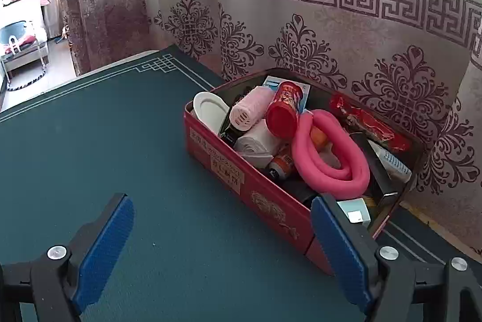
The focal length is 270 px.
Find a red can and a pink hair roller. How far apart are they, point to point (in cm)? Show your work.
Red can: at (282, 113), depth ≈ 23.8 cm
Pink hair roller: at (349, 181), depth ≈ 19.5 cm
Gap in the image plane ≈ 7.1 cm
Depth gap = 23.8 − 19.5 = 4.3 cm
Distance = √(gap in the image plane² + depth gap²) = √(7.1² + 4.3²) = 8.3 cm
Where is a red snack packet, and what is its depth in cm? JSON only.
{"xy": [354, 117], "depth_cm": 28.3}
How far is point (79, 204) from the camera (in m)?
0.270
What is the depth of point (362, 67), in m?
0.286
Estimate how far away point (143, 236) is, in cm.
24.2
